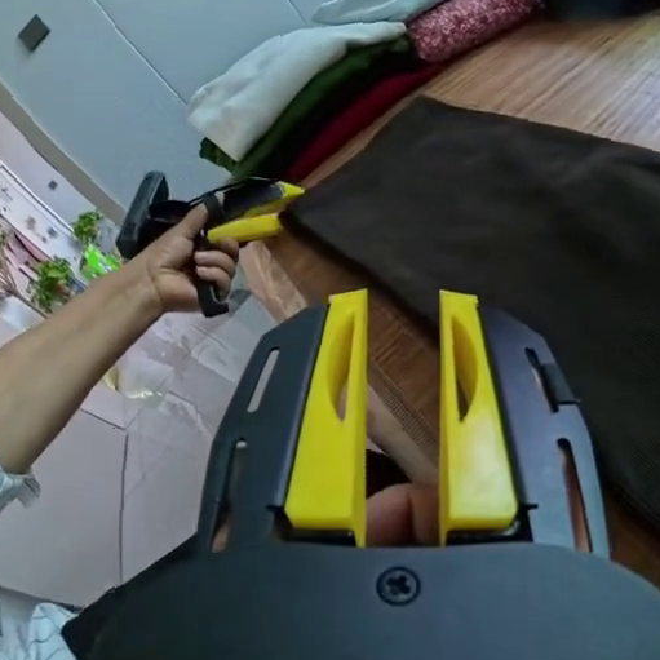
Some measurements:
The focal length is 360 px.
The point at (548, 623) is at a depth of 1.4 inches.
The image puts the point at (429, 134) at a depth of 18.5 inches.
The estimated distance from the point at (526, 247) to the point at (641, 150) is 6.7 inches.
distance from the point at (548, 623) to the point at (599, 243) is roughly 11.4 inches
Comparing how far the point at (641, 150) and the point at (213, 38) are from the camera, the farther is the point at (213, 38).
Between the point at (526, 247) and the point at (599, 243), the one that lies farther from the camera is the point at (526, 247).
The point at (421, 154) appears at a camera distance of 17.9 inches.
